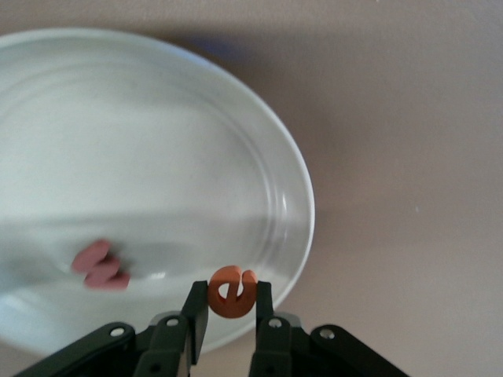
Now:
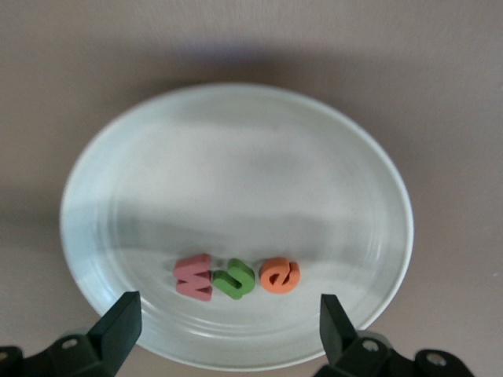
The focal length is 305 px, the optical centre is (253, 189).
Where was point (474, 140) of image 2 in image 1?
[362, 64]
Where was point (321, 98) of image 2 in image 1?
[180, 40]
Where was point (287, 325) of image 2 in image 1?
hidden
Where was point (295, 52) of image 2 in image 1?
out of view
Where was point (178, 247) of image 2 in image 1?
[73, 239]
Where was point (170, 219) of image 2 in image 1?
[52, 209]
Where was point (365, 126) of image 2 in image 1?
[240, 65]
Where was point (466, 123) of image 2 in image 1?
[349, 46]
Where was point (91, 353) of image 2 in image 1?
on the gripper
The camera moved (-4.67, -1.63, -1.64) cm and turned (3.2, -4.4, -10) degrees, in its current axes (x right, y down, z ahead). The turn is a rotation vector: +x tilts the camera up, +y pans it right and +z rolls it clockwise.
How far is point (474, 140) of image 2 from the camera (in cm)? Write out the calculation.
In image 1: (362, 64)
Lens distortion: small
With the camera's turn undone = (362, 64) rotated by (-3.2, 4.4, 10) degrees = (406, 103)
Shift in x = 406 - 474 = -68 px
Pixels from centre = 406 - 253 = 153 px
Depth = (focal length * move right - pixels from centre * move ahead) / shift = (305 * (-4.67) - 153 * (-1.64)) / (-68) = (-1424.35 - (-250.92)) / (-68) = -1173.43 / (-68) = 17.3 cm
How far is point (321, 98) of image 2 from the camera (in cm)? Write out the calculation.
In image 1: (180, 40)
Lens distortion: small
With the camera's turn undone = (180, 40) rotated by (-3.2, 4.4, 10) degrees = (230, 54)
Shift in x = 230 - 321 = -91 px
Pixels from centre = 230 - 253 = -23 px
Depth = (focal length * move right - pixels from centre * move ahead) / shift = (305 * (-4.67) - (-23) * (-1.64)) / (-91) = (-1424.35 - 37.72) / (-91) = -1462.07 / (-91) = 16.1 cm
